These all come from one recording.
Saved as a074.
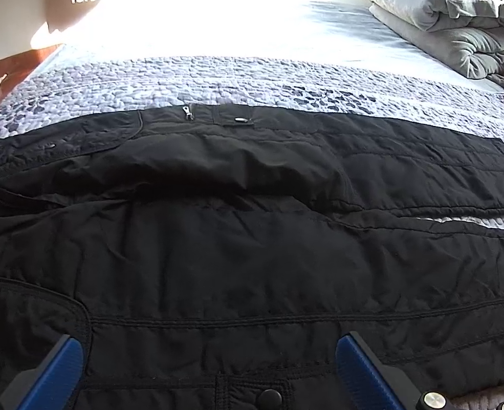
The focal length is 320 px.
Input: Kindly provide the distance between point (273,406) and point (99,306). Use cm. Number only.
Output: 16.5
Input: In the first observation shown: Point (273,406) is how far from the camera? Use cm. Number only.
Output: 19.8
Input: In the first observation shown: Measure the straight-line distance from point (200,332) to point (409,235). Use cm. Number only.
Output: 24.9
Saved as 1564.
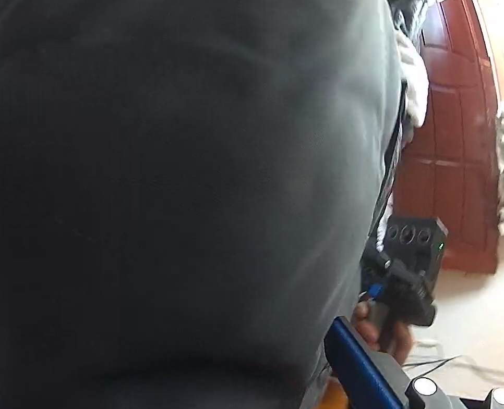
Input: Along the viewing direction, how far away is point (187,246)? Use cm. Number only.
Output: 5.8
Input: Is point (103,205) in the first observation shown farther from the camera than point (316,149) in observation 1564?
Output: Yes.
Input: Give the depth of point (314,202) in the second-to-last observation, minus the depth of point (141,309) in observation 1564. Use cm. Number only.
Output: 28.6
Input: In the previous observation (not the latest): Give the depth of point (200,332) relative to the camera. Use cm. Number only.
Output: 23.1
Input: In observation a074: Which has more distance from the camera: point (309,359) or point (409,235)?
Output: point (409,235)
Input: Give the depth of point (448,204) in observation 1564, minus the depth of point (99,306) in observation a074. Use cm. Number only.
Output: 116.9
